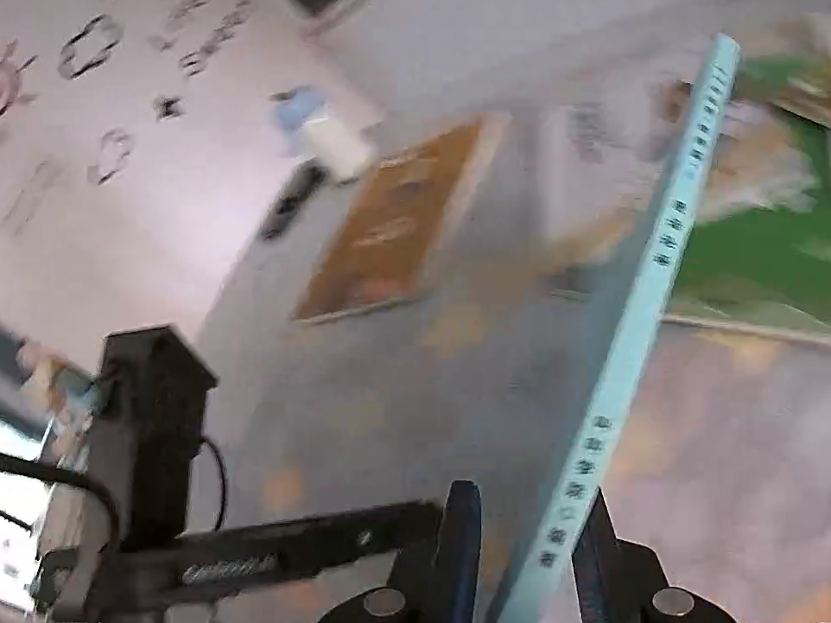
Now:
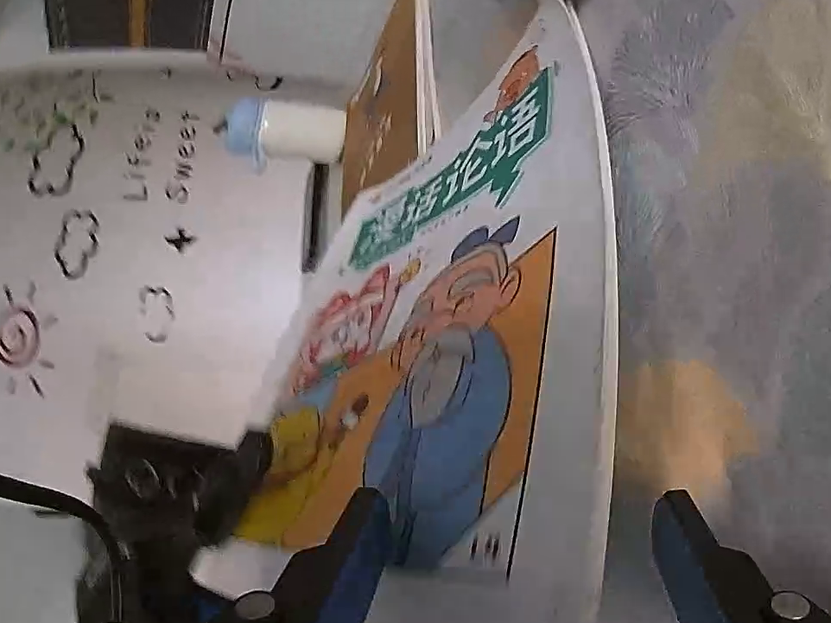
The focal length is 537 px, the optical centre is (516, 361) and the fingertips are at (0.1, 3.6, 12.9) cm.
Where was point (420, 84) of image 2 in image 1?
[442, 227]
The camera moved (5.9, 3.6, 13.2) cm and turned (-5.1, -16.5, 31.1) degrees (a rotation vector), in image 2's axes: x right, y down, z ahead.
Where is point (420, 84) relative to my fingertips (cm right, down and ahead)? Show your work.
Match in image 1: (442, 227)
Lens distortion: too large to triangulate
Estimated depth ≈ 27.5 cm
Right of the camera ≈ -5.5 cm
Down from the camera ≈ -15.9 cm
From the fingertips = (right, down, depth) - fingertips = (-5.5, -15.9, 27.5) - (0.1, 3.6, 12.9) = (-5.6, -19.5, 14.6) cm
Between the fingers? no
